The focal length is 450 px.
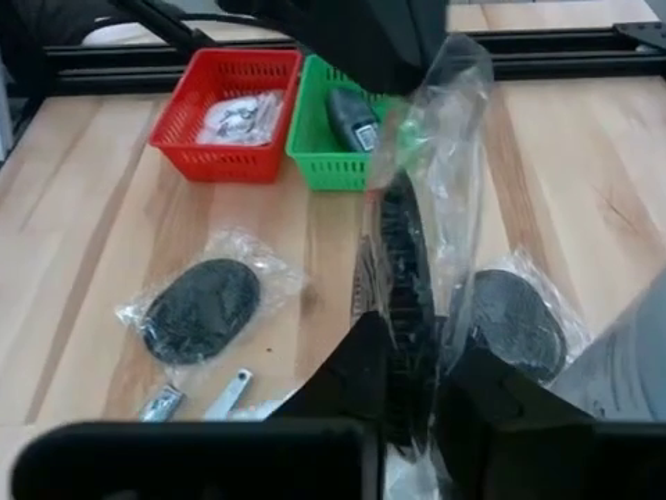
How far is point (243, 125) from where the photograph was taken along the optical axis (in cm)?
44.9

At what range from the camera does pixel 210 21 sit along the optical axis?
0.615 m

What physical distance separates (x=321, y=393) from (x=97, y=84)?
58.6 cm

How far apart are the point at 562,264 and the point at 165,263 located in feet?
1.093

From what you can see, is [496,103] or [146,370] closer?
[146,370]

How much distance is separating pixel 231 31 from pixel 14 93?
26.1 centimetres

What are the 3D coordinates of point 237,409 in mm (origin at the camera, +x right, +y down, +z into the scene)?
(-65, 109, 312)

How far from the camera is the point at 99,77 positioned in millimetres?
541

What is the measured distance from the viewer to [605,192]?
15.77 inches

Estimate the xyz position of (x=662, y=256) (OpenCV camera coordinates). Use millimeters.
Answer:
(275, 5, 355)

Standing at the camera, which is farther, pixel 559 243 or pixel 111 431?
pixel 559 243

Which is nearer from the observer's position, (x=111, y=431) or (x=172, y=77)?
(x=111, y=431)

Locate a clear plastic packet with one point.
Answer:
[433, 167]

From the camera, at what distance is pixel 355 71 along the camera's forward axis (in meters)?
0.098

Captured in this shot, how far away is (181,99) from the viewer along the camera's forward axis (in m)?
0.449

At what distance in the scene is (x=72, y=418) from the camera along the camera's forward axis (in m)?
0.319

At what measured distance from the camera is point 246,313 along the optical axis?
35.2 centimetres

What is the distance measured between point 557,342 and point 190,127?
0.384m

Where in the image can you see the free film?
(451,84)
